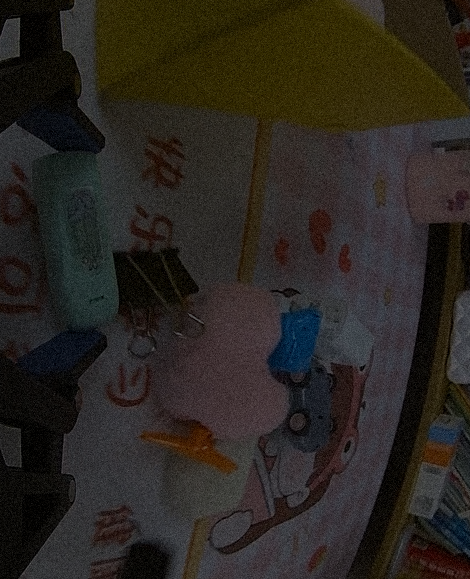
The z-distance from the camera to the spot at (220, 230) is 0.231 meters.
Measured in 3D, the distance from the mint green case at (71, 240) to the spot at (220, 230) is 0.115 meters.
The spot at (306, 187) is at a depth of 0.291 meters.
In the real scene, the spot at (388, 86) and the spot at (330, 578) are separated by 0.557 meters, point to point.
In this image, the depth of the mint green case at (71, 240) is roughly 0.127 meters.
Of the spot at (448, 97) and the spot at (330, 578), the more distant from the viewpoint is the spot at (330, 578).
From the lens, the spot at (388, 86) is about 0.175 meters away.
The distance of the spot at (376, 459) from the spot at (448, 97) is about 0.421 meters.
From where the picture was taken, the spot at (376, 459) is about 0.465 meters away.
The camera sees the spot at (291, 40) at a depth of 0.117 meters.
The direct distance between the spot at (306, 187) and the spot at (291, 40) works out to 0.177 meters.
